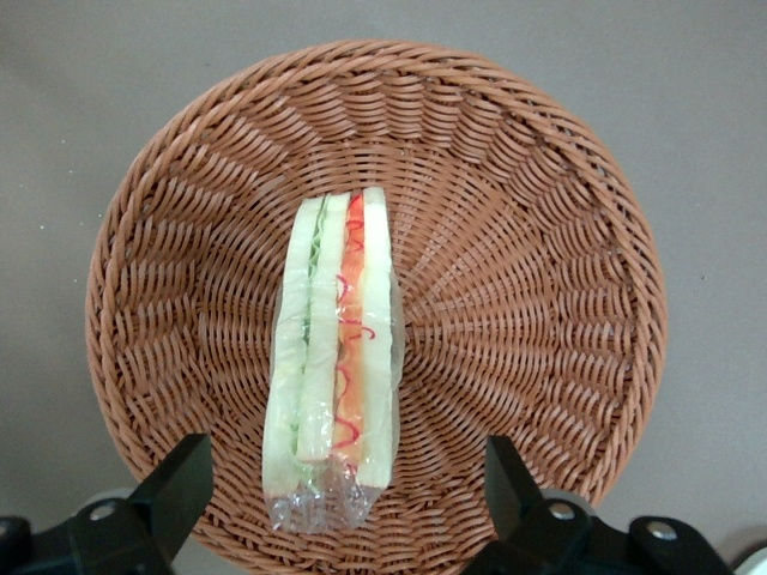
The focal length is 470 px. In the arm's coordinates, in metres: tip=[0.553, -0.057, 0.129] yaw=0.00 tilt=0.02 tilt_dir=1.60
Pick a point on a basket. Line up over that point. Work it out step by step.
Basket: pixel (539, 301)
Spot straight below the gripper: (353, 431)
Offset right in the picture: about 0.103 m
Offset up in the picture: about 0.031 m
Picture right, in the arm's axes = (cos(yaw), sin(yaw)) = (cos(0.00), sin(0.00)) = (1.000, 0.000)
Picture up, in the arm's axes = (-sin(yaw), cos(yaw)) = (0.000, 1.000)
Move = offset right * picture right + offset up * picture up = 0.103 * (1.000, 0.000) + 0.031 * (0.000, 1.000) = (0.103, 0.031) m
Goal = tip + move = (0.553, -0.057) + (0.103, 0.031) = (0.656, -0.026) m
Distance to move = sqrt(0.103^2 + 0.031^2) = 0.108 m
Lined up before moving (within 0.02 m)? 0.108 >= 0.02, so no
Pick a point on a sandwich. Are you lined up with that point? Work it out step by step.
Sandwich: pixel (332, 359)
Spot straight below the gripper: (353, 431)
Offset right in the picture: about -0.009 m
Offset up in the picture: about 0.022 m
Picture right, in the arm's axes = (cos(yaw), sin(yaw)) = (cos(0.00), sin(0.00)) = (1.000, 0.000)
Picture up, in the arm's axes = (-sin(yaw), cos(yaw)) = (0.000, 1.000)
Move = offset right * picture right + offset up * picture up = -0.009 * (1.000, 0.000) + 0.022 * (0.000, 1.000) = (-0.009, 0.022) m
Goal = tip + move = (0.553, -0.057) + (-0.009, 0.022) = (0.544, -0.035) m
Distance to move = sqrt((-0.009)^2 + 0.022^2) = 0.024 m
Lined up (within 0.02 m)? 0.024 >= 0.02, so no
